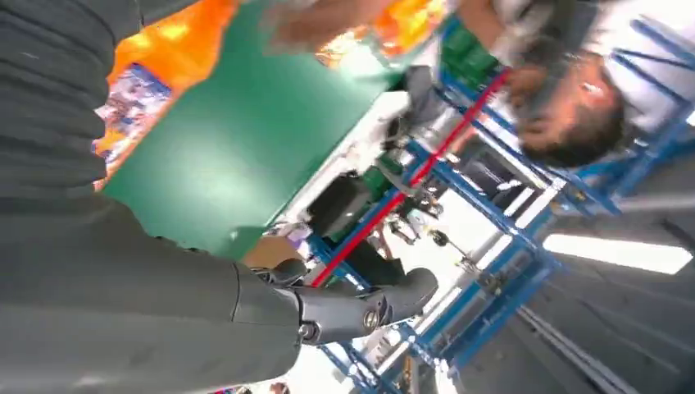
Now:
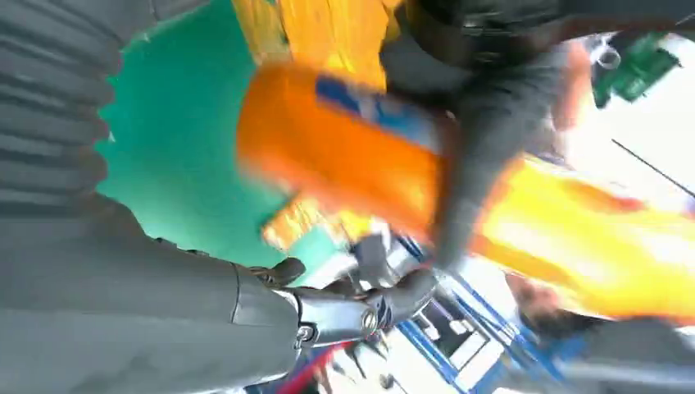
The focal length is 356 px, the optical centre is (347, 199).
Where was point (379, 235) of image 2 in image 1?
[428, 67]
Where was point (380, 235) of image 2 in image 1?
[429, 68]
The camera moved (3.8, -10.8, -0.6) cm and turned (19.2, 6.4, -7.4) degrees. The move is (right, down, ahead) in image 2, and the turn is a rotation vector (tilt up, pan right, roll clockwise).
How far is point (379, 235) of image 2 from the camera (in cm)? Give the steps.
Same point in image 1: (428, 67)
Lens distortion: small
With the camera's turn undone = (428, 67) rotated by (-19.2, -6.4, 7.4) degrees = (391, 201)
Parallax in y = 201 - 235 = -34 px
Pixels from centre = 201 - 199 = 2 px
Depth = (focal length * move down - pixels from centre * move ahead) / parallax = (356 * (-10.8) - 2 * (-0.6)) / (-34) = (-3844.8 - (-1.2)) / (-34) = -3843.6 / (-34) = 113.0 cm
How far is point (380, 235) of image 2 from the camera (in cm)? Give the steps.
Same point in image 1: (429, 68)
Lens distortion: small
With the camera's turn undone = (429, 68) rotated by (-19.2, -6.4, 7.4) degrees = (392, 202)
Parallax in y = 202 - 235 = -33 px
Pixels from centre = 202 - 199 = 3 px
Depth = (focal length * move down - pixels from centre * move ahead) / parallax = (356 * (-10.8) - 3 * (-0.6)) / (-33) = (-3844.8 - (-1.8)) / (-33) = -3843 / (-33) = 116.5 cm
